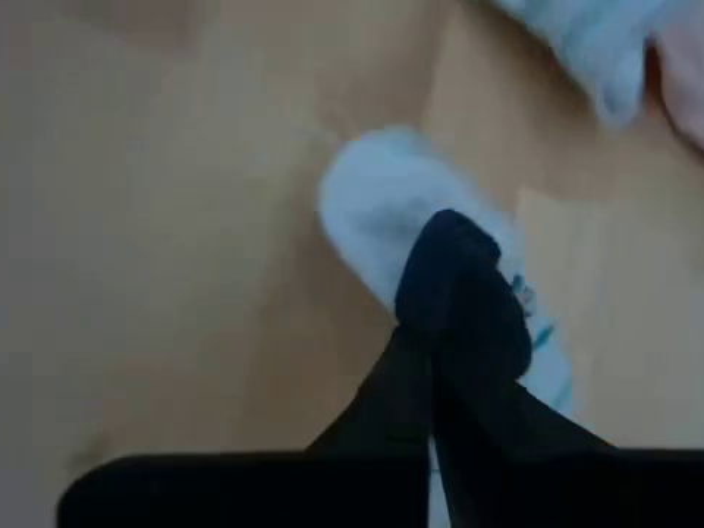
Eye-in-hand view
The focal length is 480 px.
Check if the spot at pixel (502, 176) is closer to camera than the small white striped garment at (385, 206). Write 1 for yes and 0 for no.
0

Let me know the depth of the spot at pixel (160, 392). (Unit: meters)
The spot at pixel (160, 392) sits about 0.151 m away.

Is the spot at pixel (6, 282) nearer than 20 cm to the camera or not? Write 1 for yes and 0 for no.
1

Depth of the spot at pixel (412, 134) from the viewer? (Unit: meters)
I'd say 0.181 m.

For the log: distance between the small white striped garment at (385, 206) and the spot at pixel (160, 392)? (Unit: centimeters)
Somewhere around 9.0 cm.

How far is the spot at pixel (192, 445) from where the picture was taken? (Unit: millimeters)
I'd estimate 150 mm.

